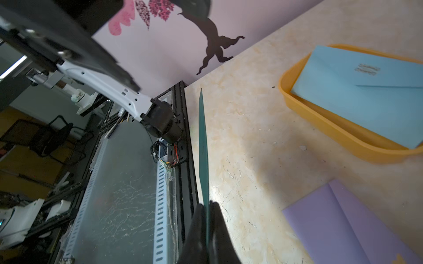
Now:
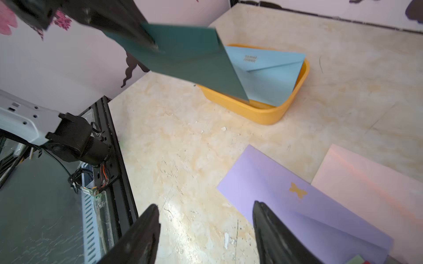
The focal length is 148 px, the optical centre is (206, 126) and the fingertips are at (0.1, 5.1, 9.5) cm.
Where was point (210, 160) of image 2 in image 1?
[279, 178]
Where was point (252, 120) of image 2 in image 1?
[347, 149]
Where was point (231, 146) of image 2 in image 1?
[309, 171]
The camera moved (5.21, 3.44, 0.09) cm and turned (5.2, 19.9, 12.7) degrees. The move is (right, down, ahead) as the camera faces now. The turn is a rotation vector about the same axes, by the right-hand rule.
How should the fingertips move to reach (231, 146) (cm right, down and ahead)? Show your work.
Same point in image 1: (309, 171)
Lens distortion: small
With the camera's turn undone = (309, 171) rotated by (-5.2, -19.9, -12.7) degrees = (254, 162)
Disparity in x = 254 - 231 = 23 px
Pixels from centre = 254 - 206 = 48 px
Depth = (focal length · move right - pixels from centre · move ahead) / disparity = (148 · 5.21 - 48 · 0.09) / 23 = (771.08 - 4.32) / 23 = 766.76 / 23 = 33.3 cm
Right of the camera ≈ 5.6 cm
Down from the camera ≈ 4.1 cm
Offset = (right, down, depth) - fingertips = (5.6, 4.1, 33.3) - (0.1, 5.1, 9.5) = (5.5, -1.0, 23.8) cm
If I closed now, would that point be between the fingertips? no
